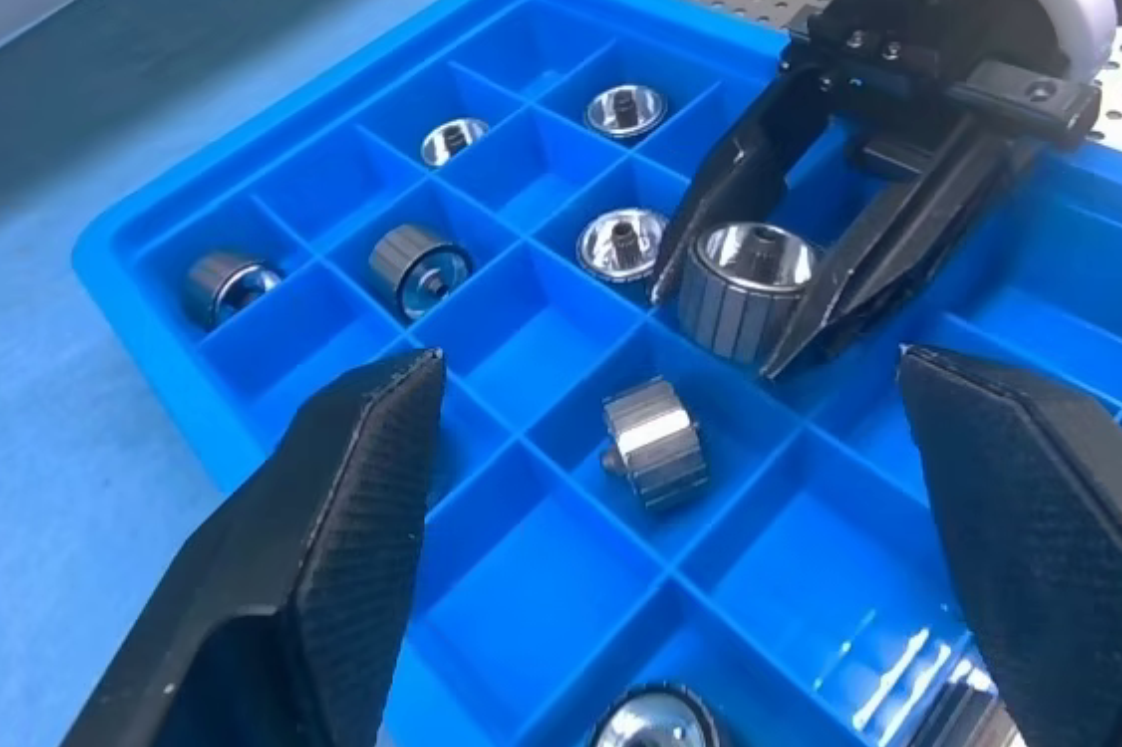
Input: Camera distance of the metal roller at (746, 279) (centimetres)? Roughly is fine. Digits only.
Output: 19
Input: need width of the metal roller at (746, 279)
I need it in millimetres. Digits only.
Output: 28
